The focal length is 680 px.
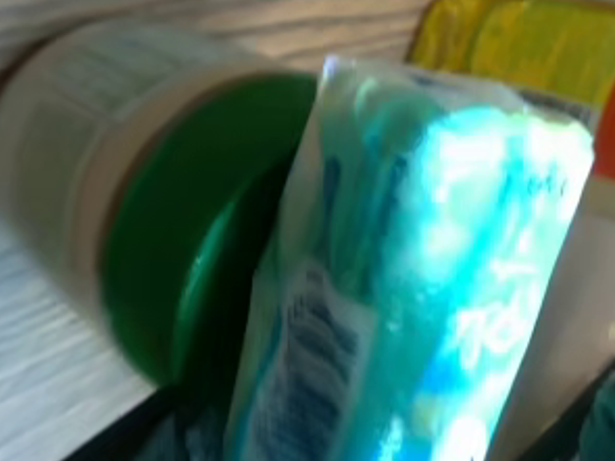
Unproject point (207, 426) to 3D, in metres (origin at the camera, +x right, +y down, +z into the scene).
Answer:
(-0.014, 0.028, 0.103)

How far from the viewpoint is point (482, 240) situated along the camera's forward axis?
0.274ft

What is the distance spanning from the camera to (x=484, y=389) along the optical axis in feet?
0.304

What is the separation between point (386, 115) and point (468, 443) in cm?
4.7

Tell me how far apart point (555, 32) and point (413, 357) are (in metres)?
0.152

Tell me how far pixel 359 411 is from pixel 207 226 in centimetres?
3.4

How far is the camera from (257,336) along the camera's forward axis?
0.325 ft

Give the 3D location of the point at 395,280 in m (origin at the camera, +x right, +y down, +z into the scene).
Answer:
(0.011, 0.006, 0.083)

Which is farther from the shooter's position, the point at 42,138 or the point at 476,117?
the point at 42,138

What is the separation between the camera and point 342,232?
3.35 inches

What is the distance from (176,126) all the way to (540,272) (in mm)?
62

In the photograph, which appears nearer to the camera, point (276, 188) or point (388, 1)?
point (276, 188)

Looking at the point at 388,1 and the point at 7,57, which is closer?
the point at 7,57

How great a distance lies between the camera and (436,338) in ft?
0.282

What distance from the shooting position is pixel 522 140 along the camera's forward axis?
82 mm

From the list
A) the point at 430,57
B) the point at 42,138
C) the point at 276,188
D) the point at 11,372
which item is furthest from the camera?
the point at 430,57

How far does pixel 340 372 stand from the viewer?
8.8 centimetres

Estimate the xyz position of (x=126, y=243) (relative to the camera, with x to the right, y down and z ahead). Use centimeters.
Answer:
(-2.8, 0.2, 11.0)

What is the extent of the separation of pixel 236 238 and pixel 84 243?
0.032 metres

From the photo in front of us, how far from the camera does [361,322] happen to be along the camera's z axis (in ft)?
0.281

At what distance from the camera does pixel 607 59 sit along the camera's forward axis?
187mm

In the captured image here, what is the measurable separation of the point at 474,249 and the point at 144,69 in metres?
0.075

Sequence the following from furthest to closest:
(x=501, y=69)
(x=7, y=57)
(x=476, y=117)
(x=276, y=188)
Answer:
(x=501, y=69)
(x=7, y=57)
(x=276, y=188)
(x=476, y=117)
